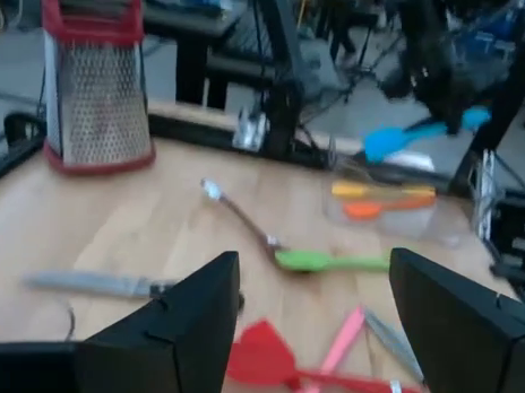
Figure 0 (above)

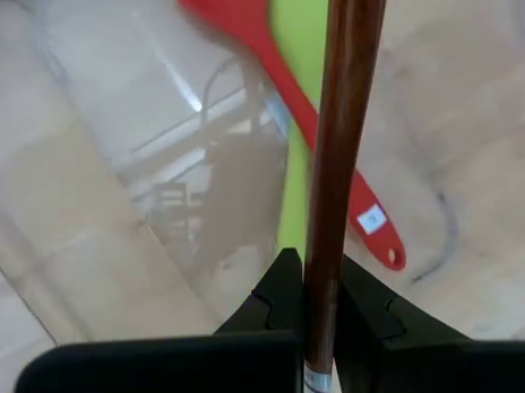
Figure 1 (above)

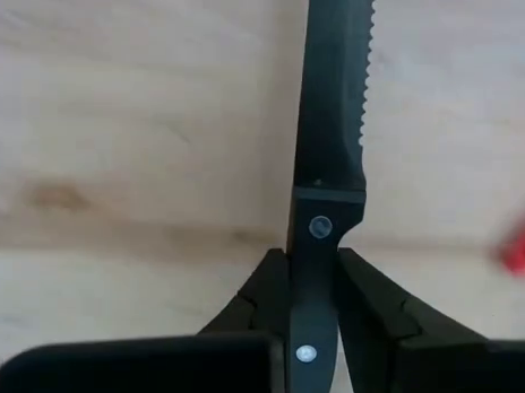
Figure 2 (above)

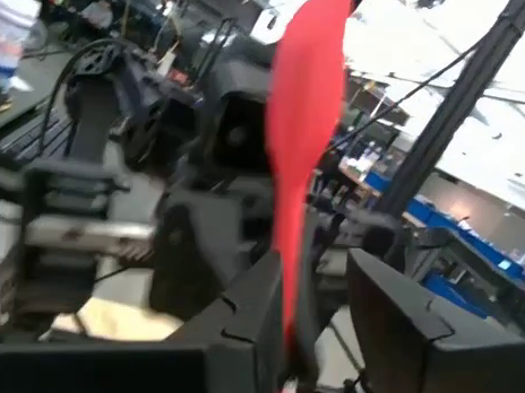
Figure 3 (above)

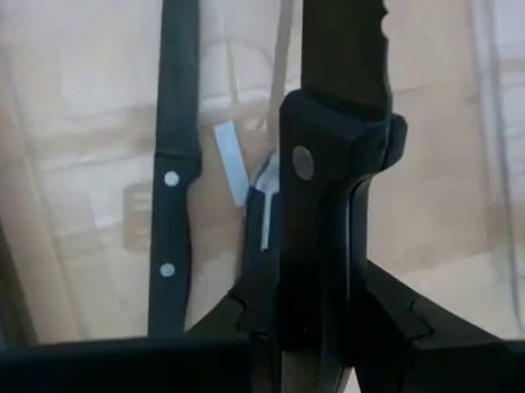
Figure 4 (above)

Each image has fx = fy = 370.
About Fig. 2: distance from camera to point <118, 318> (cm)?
12.6 centimeters
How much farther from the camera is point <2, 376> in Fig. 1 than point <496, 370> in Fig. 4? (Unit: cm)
15.7 centimeters
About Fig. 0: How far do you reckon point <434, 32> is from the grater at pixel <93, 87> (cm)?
45.3 centimeters
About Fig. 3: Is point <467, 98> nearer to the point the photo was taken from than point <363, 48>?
Yes
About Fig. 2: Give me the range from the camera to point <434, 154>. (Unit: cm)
13.1 centimeters
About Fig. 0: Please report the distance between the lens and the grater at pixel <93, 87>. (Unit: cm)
49.4 centimeters
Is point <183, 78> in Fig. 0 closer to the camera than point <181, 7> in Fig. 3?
Yes
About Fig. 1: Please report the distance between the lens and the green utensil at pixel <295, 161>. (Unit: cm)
18.2 centimeters
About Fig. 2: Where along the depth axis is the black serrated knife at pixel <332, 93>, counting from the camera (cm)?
9.7 centimeters
